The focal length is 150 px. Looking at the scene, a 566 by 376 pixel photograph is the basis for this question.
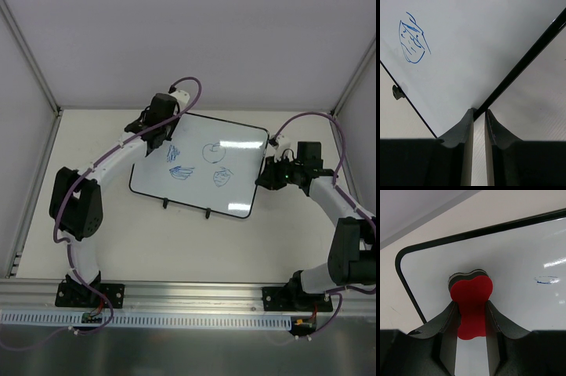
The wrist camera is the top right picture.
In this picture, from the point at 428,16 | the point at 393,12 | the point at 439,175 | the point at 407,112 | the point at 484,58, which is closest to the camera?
the point at 439,175

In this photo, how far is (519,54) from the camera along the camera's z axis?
10.7 centimetres

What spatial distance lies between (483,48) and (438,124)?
15.3 centimetres

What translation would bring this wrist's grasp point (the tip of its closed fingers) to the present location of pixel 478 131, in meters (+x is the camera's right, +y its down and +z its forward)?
(0.003, 0.042, 0.095)

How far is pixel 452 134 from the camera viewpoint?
8.4cm

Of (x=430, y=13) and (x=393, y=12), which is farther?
(x=393, y=12)

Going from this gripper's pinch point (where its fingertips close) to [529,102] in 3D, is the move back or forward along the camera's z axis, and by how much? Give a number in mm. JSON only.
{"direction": "forward", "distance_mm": 70}

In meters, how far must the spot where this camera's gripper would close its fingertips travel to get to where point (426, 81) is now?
0.093

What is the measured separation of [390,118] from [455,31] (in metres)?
0.255

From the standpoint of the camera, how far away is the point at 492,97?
0.451 ft

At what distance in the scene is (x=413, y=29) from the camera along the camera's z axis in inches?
6.70

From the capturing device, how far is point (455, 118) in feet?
0.639

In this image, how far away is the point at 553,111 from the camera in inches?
8.20

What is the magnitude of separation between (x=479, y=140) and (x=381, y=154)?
222mm

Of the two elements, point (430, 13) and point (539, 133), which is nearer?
point (430, 13)

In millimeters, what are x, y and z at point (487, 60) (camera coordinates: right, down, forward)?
(12, -27, 124)

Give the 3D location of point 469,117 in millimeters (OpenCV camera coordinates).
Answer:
(-3, 19, 117)

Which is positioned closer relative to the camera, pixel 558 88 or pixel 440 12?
pixel 440 12

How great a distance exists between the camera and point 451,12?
0.415 feet

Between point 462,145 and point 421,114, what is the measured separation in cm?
21.5

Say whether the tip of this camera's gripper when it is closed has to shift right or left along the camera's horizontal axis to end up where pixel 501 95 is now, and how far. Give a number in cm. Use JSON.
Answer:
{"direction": "right", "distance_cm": 3.9}

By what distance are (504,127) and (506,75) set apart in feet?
0.146

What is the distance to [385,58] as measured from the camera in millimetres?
265

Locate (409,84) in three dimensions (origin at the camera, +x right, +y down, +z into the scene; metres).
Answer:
(-0.098, -0.014, 0.241)

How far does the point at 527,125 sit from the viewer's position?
220mm

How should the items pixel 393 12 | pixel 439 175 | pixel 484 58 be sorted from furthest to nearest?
pixel 393 12 → pixel 484 58 → pixel 439 175

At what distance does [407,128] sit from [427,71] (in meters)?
0.157
